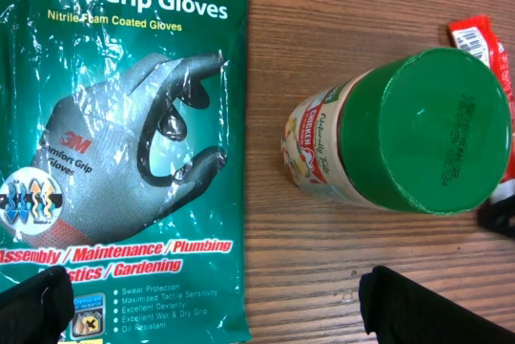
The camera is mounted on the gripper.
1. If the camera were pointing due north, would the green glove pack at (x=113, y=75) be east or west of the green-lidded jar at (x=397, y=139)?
west
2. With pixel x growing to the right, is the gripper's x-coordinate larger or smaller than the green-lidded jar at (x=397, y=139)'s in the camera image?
smaller
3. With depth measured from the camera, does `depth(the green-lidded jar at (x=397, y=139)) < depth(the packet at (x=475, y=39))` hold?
yes
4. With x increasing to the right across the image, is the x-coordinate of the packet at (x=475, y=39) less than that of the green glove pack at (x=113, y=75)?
no
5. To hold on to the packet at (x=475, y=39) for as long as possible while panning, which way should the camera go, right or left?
right
